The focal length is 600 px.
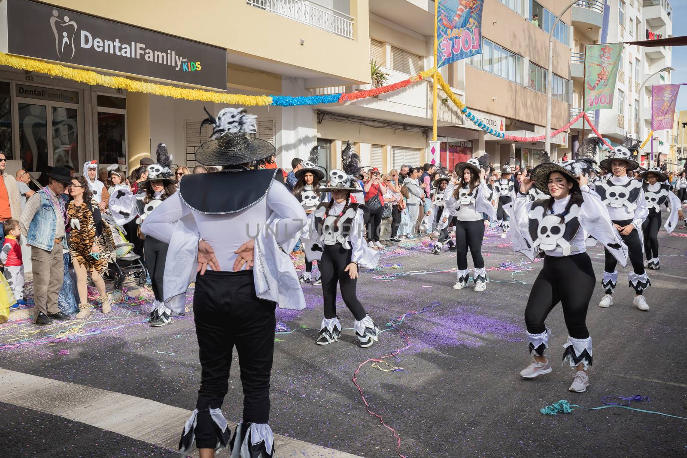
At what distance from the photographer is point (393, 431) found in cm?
413

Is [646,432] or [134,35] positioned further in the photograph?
[134,35]

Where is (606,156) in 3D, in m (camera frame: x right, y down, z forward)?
(3.89, -1.07, 8.91)

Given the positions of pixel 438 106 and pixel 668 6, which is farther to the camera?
pixel 668 6

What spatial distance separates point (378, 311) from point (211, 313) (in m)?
4.72

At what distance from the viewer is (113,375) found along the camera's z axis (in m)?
5.40

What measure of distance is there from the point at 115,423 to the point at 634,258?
6.84m

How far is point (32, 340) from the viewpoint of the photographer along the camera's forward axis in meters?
6.66

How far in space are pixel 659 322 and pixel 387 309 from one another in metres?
3.30

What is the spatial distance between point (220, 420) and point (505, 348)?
11.7 ft

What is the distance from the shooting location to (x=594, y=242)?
602 cm

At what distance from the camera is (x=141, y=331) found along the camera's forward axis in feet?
23.1

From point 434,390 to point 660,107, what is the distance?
37639 millimetres

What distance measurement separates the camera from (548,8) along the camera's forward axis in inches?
1439

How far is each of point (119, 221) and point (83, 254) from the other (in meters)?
1.20

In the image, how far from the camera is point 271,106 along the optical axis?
18219 millimetres

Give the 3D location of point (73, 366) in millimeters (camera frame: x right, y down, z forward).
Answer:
(-2554, 1298, 5691)

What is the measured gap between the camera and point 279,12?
15578mm

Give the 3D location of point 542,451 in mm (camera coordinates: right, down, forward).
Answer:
(1264, 1409, 3816)

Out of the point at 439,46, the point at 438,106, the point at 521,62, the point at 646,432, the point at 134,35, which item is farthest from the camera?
the point at 521,62

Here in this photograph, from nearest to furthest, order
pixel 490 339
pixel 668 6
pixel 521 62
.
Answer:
pixel 490 339, pixel 521 62, pixel 668 6

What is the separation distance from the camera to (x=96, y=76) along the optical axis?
10586 mm

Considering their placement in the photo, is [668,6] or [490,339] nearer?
[490,339]
